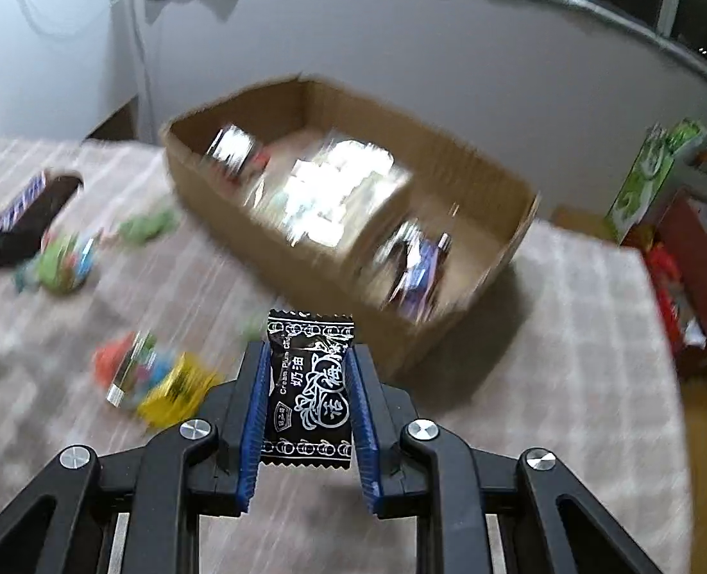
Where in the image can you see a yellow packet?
(177, 393)

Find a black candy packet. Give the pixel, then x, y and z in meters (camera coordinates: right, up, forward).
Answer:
(309, 394), at (-0.011, -0.030, 0.105)

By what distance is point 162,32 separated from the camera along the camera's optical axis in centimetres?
60.1

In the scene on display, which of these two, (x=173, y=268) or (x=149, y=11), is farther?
(x=149, y=11)

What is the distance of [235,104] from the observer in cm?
31.3

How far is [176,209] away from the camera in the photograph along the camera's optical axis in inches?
11.73

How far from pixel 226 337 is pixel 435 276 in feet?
0.444

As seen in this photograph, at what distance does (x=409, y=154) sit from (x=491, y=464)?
0.291 m

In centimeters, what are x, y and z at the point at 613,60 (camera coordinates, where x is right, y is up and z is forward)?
(49.6, 39.2, 52.1)

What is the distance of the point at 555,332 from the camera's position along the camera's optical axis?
0.261 m

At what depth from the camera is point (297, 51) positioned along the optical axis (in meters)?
0.621

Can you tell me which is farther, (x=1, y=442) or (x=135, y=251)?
(x=135, y=251)

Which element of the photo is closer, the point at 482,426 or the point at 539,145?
the point at 482,426

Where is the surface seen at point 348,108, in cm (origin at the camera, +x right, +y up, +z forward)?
(-0.1, 16.5, 34.2)

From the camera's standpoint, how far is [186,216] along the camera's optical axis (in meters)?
0.293

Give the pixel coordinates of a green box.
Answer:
(651, 177)

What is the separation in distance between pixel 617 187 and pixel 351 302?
0.824m

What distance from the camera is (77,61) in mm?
493

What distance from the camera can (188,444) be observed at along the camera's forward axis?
0.237ft

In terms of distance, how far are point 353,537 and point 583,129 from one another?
0.784 meters
